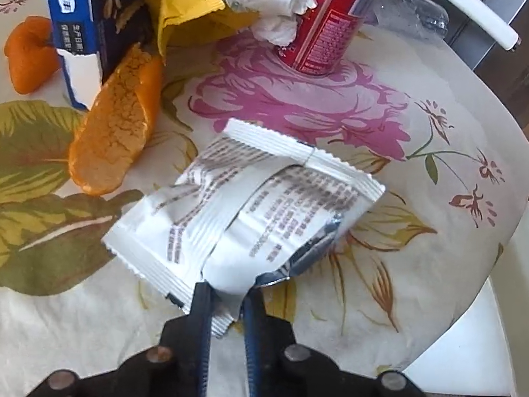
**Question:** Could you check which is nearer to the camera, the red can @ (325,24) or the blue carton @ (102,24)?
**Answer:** The blue carton.

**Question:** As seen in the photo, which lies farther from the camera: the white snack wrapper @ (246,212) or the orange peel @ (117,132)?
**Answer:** The orange peel.

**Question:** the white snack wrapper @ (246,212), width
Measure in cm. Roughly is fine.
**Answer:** ~9 centimeters.

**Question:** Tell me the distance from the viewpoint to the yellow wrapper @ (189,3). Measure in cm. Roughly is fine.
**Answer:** ~12 centimeters.

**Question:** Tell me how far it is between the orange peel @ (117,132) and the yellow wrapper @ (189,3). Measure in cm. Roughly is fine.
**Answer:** ~7 centimeters.

